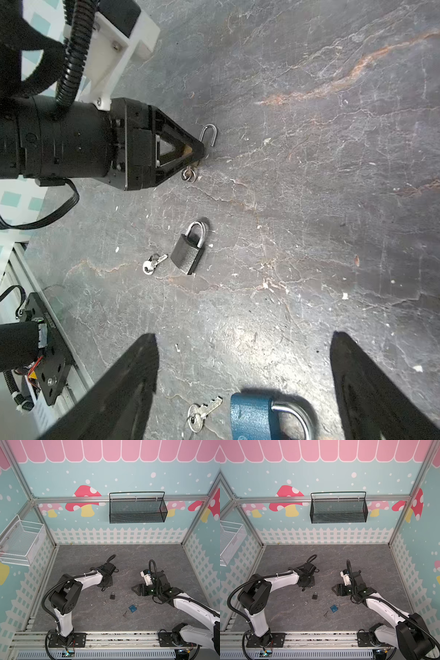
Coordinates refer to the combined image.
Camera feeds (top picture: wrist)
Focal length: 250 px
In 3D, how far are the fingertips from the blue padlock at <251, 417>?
0.127 metres

